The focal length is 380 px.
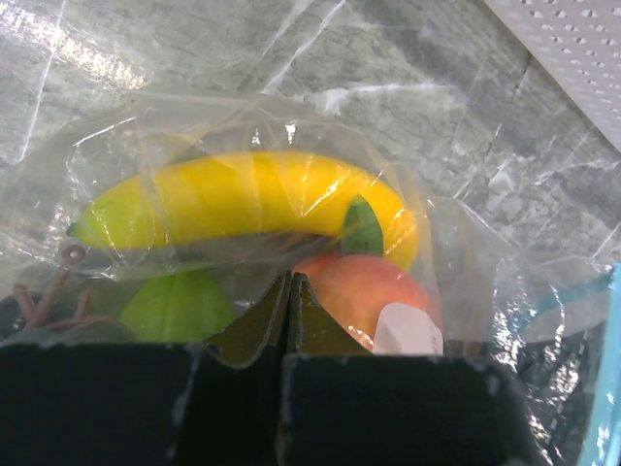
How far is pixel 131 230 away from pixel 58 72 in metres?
0.064

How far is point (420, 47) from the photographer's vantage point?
20.0 centimetres

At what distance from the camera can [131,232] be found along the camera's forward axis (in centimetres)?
13.3

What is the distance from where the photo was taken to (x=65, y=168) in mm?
141

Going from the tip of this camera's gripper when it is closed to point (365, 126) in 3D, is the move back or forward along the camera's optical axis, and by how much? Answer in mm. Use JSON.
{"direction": "forward", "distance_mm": 47}

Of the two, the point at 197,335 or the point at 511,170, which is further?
the point at 511,170

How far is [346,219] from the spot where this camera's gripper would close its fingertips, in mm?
32

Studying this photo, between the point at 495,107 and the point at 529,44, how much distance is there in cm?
3.7

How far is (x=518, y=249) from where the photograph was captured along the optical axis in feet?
0.905

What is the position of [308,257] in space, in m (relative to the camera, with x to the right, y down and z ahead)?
(0.000, 0.009, 0.159)

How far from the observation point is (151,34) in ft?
0.477

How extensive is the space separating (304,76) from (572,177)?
234 millimetres

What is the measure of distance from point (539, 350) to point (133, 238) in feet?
0.678

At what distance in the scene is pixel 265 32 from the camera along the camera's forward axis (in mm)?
164

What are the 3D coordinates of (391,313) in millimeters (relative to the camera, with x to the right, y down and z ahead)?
(30, 28, 138)

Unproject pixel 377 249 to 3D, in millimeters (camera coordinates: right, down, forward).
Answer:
(28, 6, 157)

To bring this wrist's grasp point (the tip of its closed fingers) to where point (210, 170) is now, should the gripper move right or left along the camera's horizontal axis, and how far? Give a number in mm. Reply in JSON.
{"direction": "left", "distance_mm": 30}

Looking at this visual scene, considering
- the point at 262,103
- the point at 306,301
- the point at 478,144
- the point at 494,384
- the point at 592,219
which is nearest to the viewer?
the point at 494,384

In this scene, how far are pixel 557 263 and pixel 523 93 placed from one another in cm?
13.2

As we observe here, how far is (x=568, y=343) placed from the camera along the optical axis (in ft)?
0.668

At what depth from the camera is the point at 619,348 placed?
194 millimetres

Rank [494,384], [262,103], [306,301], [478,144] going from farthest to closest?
1. [478,144]
2. [262,103]
3. [306,301]
4. [494,384]

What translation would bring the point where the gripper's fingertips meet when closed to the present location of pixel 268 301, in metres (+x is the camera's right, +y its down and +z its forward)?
(-0.006, 0.001, -0.040)

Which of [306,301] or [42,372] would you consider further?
[306,301]

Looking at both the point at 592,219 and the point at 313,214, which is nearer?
the point at 313,214

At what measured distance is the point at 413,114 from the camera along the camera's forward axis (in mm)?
208

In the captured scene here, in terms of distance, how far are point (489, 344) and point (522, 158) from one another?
13.1 cm
